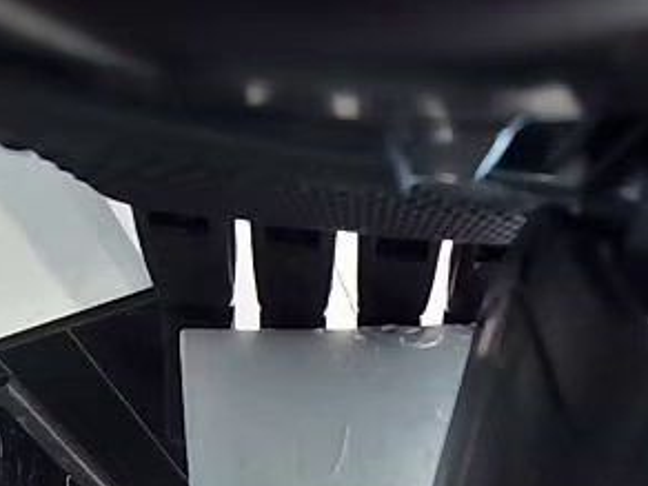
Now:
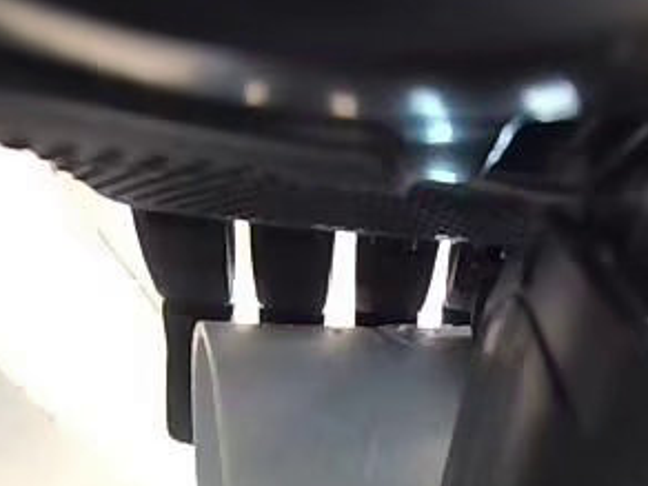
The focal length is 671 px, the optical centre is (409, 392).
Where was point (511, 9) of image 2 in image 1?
on the gripper
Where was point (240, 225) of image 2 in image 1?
on the gripper
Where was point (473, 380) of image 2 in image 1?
on the gripper
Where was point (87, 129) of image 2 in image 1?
on the gripper
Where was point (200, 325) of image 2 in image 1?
on the gripper
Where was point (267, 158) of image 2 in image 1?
on the gripper
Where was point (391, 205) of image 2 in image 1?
on the gripper
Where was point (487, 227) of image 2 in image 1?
on the gripper
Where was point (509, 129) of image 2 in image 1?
on the gripper
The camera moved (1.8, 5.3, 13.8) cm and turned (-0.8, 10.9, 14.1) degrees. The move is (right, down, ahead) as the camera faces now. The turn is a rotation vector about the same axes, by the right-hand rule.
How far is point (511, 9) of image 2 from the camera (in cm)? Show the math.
In image 1: it moves with the camera, so can't triangulate
Depth by eye ≈ 4.7 cm
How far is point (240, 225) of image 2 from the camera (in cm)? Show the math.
In image 1: it moves with the camera, so can't triangulate
Depth by eye ≈ 9.9 cm
